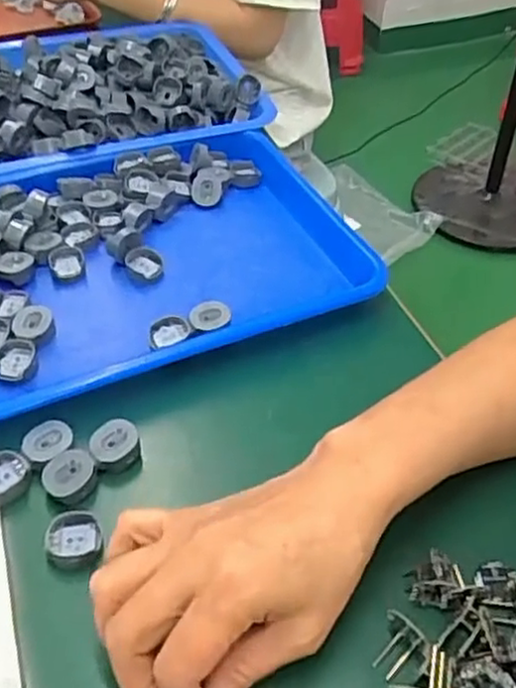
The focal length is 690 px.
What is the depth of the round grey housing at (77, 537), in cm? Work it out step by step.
Opposite edges: (73, 510), (73, 570)
Physical size ≈ 3.2 cm
Size in pixels = 570 - 510 = 60 px
Distance = focal length * physical size / size in pixels = 690 * 3.2 / 60 = 36.8 cm
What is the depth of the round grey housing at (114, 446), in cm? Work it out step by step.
Opposite edges: (115, 418), (115, 474)
Physical size ≈ 3.3 cm
Size in pixels = 474 - 418 = 56 px
Distance = focal length * physical size / size in pixels = 690 * 3.3 / 56 = 40.7 cm
